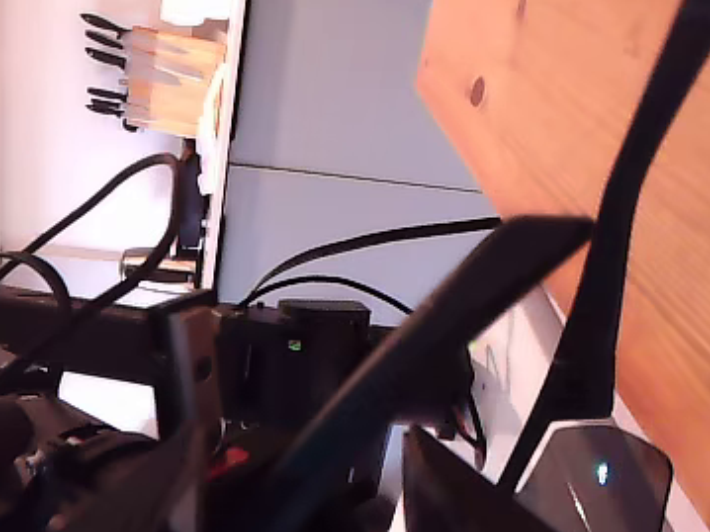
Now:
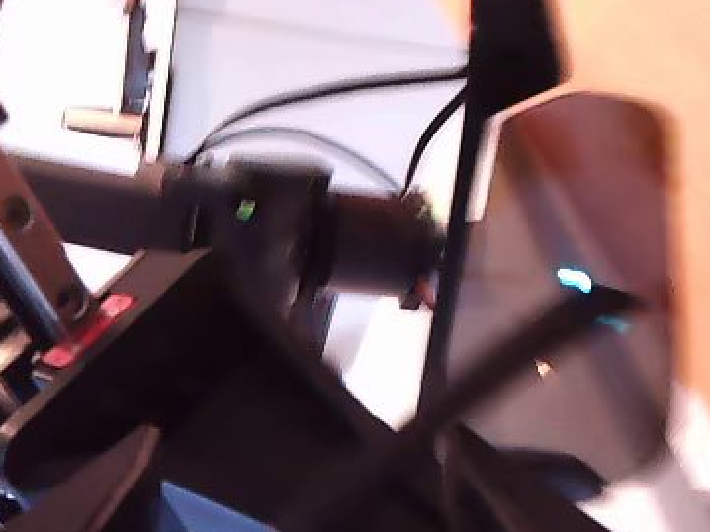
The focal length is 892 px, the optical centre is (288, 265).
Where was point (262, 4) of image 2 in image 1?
[309, 154]
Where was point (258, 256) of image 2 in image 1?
[307, 394]
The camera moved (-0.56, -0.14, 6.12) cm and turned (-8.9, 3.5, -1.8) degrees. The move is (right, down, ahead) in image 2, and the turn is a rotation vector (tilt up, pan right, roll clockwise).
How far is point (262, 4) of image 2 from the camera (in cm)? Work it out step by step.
Match in image 1: (309, 154)
Lens distortion: small
Without the rotation = (309, 154) rotated by (8.9, -3.5, 1.8) degrees = (260, 9)
Parallax in y = 9 - 4 = 5 px, too small to triangulate
Depth ~ 286.0 cm
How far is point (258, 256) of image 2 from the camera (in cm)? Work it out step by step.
Match in image 1: (307, 394)
Lens distortion: small
Without the rotation = (307, 394) rotated by (8.9, -3.5, 1.8) degrees = (251, 254)
Parallax in x = 251 - 258 = -7 px, too small to triangulate
Depth ~ 47.5 cm
